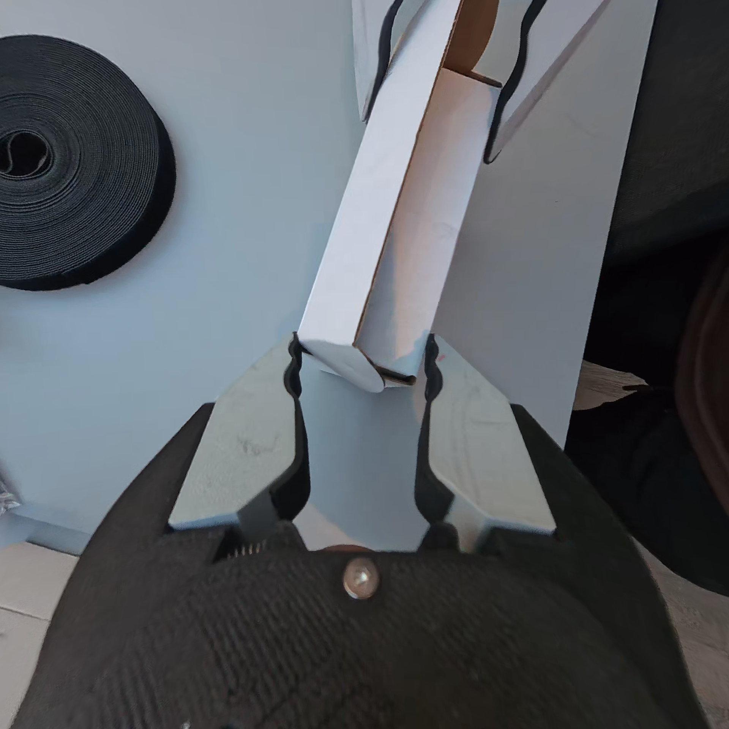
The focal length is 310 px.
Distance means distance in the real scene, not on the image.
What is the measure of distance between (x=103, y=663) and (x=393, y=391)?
0.666ft

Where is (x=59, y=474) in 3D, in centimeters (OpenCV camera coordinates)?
(-22.0, 7.9, 22.1)

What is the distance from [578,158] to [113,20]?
0.405m

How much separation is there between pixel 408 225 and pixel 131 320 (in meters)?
0.221

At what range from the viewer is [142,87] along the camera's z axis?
24.9cm

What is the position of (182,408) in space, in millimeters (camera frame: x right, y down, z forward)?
(-136, 33, 229)

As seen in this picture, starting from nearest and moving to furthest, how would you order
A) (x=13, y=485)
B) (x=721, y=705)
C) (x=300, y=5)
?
1. (x=13, y=485)
2. (x=300, y=5)
3. (x=721, y=705)

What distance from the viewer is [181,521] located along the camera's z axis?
0.202ft

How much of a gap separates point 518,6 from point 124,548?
447mm

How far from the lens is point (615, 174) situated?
25.9cm

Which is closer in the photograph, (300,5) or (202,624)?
(202,624)

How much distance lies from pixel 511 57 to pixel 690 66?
0.444ft

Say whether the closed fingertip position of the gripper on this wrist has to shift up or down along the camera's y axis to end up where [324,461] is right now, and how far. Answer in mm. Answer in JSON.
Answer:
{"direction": "down", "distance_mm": 88}

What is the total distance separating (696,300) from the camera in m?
0.262

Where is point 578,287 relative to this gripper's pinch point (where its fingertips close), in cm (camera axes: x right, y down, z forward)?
(17.4, -4.8, 9.7)

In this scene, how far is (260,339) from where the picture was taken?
236 millimetres

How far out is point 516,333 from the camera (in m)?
0.244

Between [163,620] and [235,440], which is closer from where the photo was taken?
[163,620]

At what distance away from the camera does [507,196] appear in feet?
0.834

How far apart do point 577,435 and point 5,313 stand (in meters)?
0.612

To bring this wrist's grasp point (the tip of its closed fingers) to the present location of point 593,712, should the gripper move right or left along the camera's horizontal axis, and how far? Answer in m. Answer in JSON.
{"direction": "right", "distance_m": 0.029}

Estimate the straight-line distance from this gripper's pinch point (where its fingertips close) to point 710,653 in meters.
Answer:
1.600

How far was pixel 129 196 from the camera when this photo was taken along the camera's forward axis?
221mm

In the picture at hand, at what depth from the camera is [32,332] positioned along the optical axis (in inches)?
8.98

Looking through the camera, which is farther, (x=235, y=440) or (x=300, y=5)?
(x=300, y=5)

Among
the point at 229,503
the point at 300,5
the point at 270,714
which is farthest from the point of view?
the point at 300,5

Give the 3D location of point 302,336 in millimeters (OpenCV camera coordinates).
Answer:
(-25, -12, 125)
